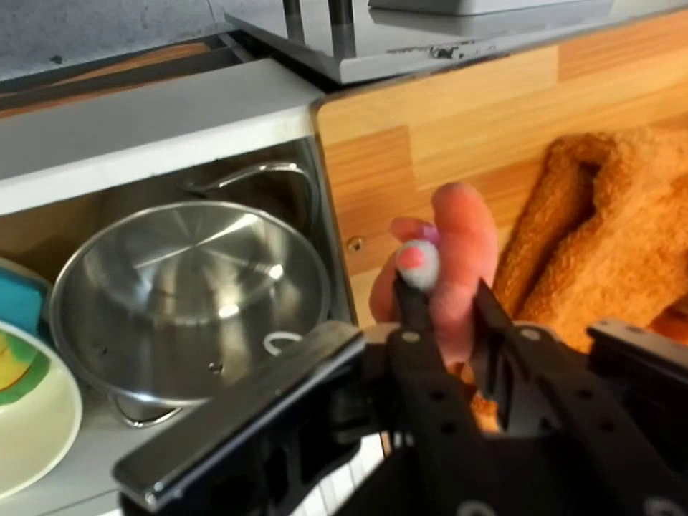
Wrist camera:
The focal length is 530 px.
<question>Work out how far the flat light-brown wooden counter at <368, 165> is from the camera's viewpoint. Report lengths in cm.</question>
<answer>21.4 cm</answer>
<question>Along the viewing direction, how far away is the point at <479, 465>, in cm?</question>
<answer>7.8 cm</answer>
<question>For the point at <534, 274> and the point at <496, 464>, which is farther from the camera?</question>
<answer>the point at <534, 274></answer>
<question>Please tell me the depth of the soft bright orange towel at <684, 216> as seen from the camera. Report lengths in cm.</question>
<answer>24.2 cm</answer>
<question>Which has the larger distance to the camera, the point at <57, 300> or the round grey metal pot at <175, 316>?</question>
<answer>the round grey metal pot at <175, 316></answer>
<question>Is the point at <261, 314> more distant from the camera than 60 cm?</question>
<answer>no</answer>
<question>Is the point at <578, 438> more distant from the camera than 11 cm?</question>
<answer>no</answer>
